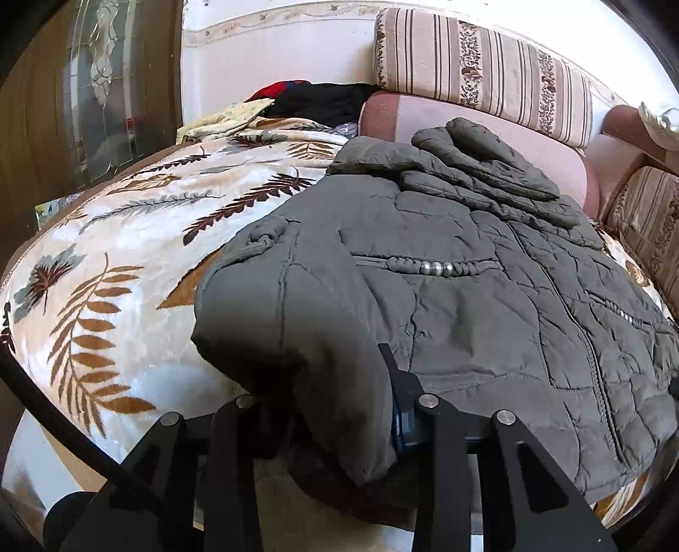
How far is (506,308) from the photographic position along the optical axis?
14.6cm

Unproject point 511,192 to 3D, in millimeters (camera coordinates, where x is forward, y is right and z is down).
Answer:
(287, 241, -126)

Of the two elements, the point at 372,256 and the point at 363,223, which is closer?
the point at 372,256

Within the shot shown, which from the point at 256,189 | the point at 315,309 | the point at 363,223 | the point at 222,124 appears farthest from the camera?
the point at 222,124

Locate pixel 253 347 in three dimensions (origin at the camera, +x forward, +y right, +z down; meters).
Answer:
(0.080, -0.027, 0.020)

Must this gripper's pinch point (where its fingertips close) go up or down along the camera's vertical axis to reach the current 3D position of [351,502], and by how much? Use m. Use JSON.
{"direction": "down", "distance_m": 0.057}

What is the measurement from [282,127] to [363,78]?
1.276 ft

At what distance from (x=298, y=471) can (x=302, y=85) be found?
3.281 ft

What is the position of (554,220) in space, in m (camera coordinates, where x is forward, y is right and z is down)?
(0.277, 0.320, -0.094)

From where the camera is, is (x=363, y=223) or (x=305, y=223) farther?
(x=363, y=223)

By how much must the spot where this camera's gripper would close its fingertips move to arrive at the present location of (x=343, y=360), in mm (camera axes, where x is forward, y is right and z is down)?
(-50, 2, -10)

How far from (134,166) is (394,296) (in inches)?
28.49

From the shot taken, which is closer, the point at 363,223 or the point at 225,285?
the point at 225,285

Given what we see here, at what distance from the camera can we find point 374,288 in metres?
0.164

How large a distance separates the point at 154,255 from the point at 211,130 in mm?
605

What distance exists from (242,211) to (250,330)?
23.8 centimetres

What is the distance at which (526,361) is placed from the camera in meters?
0.114

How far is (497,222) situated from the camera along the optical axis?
0.908 feet

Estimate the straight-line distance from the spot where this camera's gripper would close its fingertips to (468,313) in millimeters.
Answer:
83

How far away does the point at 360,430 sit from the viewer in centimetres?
7.2

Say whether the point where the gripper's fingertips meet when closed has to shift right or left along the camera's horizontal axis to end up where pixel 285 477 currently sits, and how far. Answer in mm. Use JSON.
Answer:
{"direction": "left", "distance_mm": 24}

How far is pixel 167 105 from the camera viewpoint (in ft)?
2.502

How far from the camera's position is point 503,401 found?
0.315 ft

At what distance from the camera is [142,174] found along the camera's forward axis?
0.423 metres

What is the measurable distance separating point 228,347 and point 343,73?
101.6cm

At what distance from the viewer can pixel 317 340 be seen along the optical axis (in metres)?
0.082

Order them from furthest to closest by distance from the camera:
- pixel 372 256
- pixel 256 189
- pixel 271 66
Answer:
pixel 271 66
pixel 256 189
pixel 372 256
